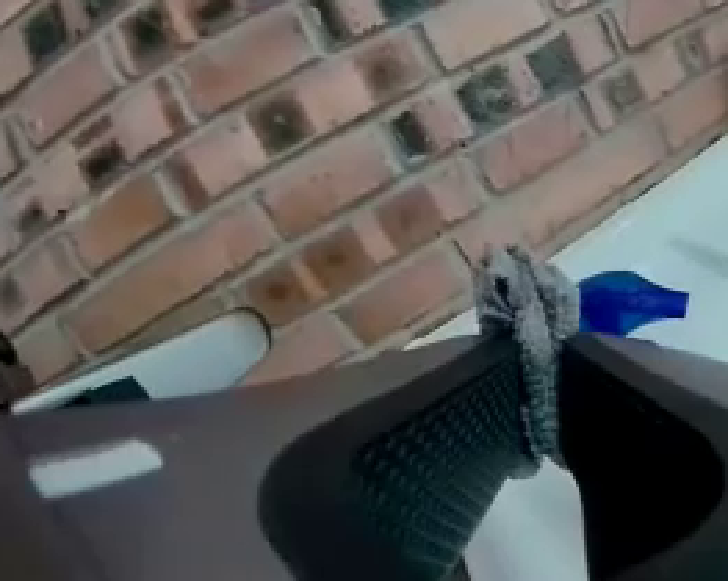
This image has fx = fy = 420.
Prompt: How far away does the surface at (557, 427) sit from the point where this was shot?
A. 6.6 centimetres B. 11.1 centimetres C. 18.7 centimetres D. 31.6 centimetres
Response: B. 11.1 centimetres

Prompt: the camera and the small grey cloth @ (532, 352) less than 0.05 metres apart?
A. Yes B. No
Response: B. No

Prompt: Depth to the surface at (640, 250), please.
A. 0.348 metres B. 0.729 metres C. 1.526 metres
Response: A. 0.348 metres

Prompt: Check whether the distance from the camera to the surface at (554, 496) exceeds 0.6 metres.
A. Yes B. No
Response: B. No

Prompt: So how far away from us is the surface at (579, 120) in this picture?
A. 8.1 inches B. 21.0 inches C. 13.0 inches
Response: C. 13.0 inches

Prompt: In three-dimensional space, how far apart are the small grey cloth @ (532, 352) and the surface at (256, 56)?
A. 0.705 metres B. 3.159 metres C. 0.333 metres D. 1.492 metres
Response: C. 0.333 metres

